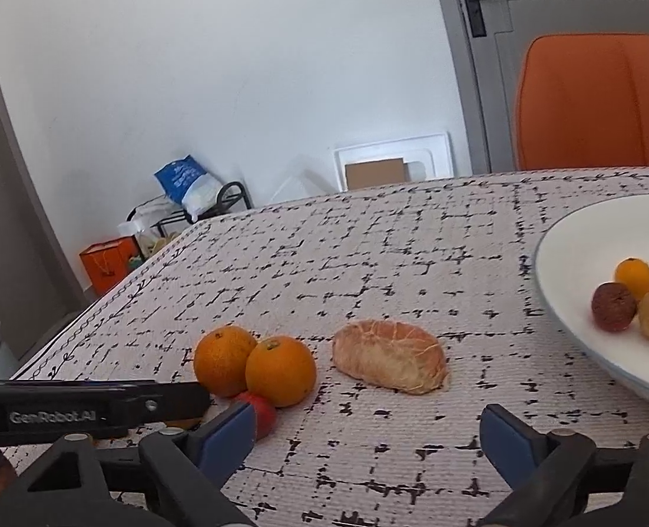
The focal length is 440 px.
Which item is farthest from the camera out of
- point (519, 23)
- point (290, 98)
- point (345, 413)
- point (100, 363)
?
point (290, 98)

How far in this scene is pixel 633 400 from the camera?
0.515 feet

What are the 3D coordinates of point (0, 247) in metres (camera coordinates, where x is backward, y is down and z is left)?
(-2.095, -0.144, 1.936)

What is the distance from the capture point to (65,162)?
7.597ft

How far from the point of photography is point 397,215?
0.416m

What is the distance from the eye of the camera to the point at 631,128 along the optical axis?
58.1 centimetres

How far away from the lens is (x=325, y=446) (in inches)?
7.68

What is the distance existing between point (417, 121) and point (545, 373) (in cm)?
157.3

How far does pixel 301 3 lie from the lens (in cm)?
153.3

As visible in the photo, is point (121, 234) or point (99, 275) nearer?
point (121, 234)

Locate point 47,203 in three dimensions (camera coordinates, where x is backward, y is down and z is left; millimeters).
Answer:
(-2343, -409, 1737)

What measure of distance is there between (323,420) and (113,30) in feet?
7.582

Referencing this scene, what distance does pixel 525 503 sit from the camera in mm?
58

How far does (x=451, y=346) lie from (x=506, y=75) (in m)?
1.510

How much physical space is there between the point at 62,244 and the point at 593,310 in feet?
9.540

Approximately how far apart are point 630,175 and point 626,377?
0.341 meters

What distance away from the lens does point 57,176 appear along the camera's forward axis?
94.44 inches

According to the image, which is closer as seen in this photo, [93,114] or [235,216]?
[235,216]

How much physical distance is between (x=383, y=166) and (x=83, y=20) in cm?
179.3

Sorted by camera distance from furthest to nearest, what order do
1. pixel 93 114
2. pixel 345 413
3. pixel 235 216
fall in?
pixel 93 114 > pixel 235 216 > pixel 345 413

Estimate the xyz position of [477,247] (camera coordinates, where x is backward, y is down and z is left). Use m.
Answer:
(-0.313, -0.013, -0.113)

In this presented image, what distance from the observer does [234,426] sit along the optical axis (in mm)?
111

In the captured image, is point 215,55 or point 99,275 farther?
point 99,275
